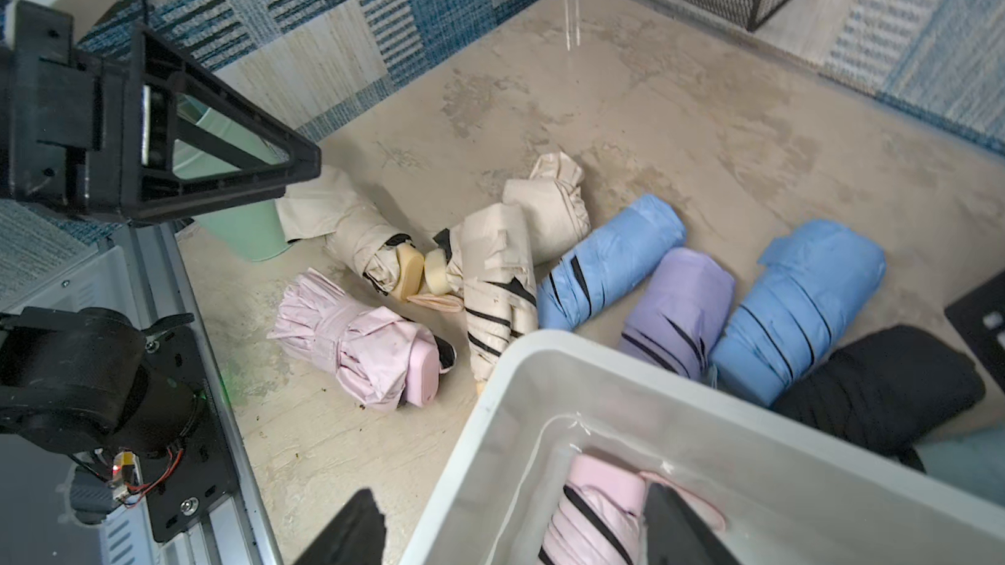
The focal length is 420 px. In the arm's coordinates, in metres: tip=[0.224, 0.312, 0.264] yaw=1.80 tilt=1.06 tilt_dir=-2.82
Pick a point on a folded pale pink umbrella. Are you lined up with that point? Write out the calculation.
Folded pale pink umbrella: at (582, 551)
Going straight down, the gripper lands at: (566, 555)
Error right in the image ≈ 0.011 m
Error up in the image ≈ 0.003 m
Image right, in the arm's axes = (cos(yaw), sin(yaw)) = (cos(1.80), sin(1.80)) = (-0.227, 0.974)
Image up, in the arm's axes = (-sin(yaw), cos(yaw)) = (-0.974, -0.227)
Move = error right × image right + error up × image up = 0.011 × (-0.227, 0.974) + 0.003 × (-0.974, -0.227) = (-0.005, 0.010) m
New position = tip + move = (0.224, 0.312) + (-0.005, 0.010) = (0.219, 0.322) m
Length of the move = √((-0.005)² + 0.010²) = 0.011 m
Lined up (within 0.02 m)? 0.011 < 0.02, so yes
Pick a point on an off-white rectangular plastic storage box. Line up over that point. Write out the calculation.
Off-white rectangular plastic storage box: at (505, 385)
Going straight down, the gripper lands at: (566, 555)
Error right in the image ≈ -0.021 m
Error up in the image ≈ 0.067 m
Image right, in the arm's axes = (cos(yaw), sin(yaw)) = (cos(1.80), sin(1.80)) = (-0.227, 0.974)
Image up, in the arm's axes = (-sin(yaw), cos(yaw)) = (-0.974, -0.227)
Move = error right × image right + error up × image up = -0.021 × (-0.227, 0.974) + 0.067 × (-0.974, -0.227) = (-0.060, -0.036) m
New position = tip + move = (0.224, 0.312) + (-0.060, -0.036) = (0.164, 0.276) m
Length of the move = √((-0.060)² + (-0.036)²) = 0.070 m
Lined up already (within 0.02 m)? 0.070 ≥ 0.02, so no
